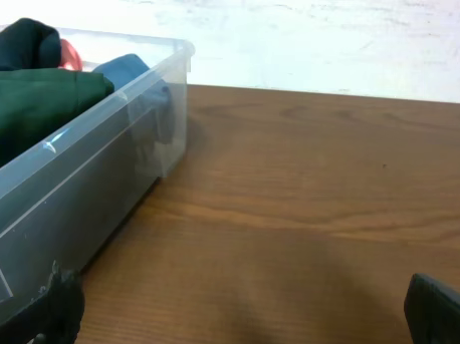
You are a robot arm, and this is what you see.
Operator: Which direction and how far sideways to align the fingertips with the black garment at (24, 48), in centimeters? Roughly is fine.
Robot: My estimate is 23cm left.
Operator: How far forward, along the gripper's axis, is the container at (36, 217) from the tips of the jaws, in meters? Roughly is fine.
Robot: Approx. 0.11m.
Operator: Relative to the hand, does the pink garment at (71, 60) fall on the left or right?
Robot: left
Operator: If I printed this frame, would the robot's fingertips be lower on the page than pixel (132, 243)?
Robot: Yes.
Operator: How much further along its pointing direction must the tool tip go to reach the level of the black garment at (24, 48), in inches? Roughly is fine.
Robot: Something like 11in.
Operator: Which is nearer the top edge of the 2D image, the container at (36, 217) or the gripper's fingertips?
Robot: The container at (36, 217) is closer to the top edge than the gripper's fingertips.
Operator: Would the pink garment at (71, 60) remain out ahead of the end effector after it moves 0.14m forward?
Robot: yes
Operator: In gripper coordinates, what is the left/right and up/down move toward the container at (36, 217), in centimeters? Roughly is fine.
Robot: Move the gripper 13cm left and 4cm down.
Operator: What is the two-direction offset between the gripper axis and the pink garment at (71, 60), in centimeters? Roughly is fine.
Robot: Go 20cm left and 4cm up.
